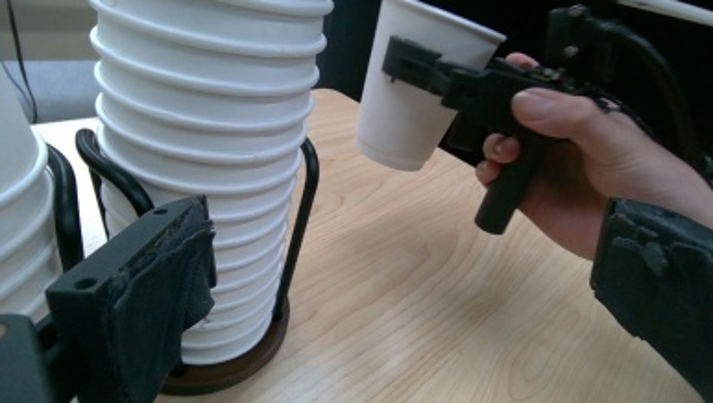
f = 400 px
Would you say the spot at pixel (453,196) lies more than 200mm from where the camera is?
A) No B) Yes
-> B
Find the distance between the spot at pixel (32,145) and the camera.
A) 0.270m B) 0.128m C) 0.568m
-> B
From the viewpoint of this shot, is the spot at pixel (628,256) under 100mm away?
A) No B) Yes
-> B
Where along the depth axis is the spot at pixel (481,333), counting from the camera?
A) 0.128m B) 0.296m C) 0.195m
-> B
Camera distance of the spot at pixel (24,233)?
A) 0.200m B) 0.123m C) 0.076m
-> B
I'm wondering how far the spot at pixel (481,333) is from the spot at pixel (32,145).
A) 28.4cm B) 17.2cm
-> A
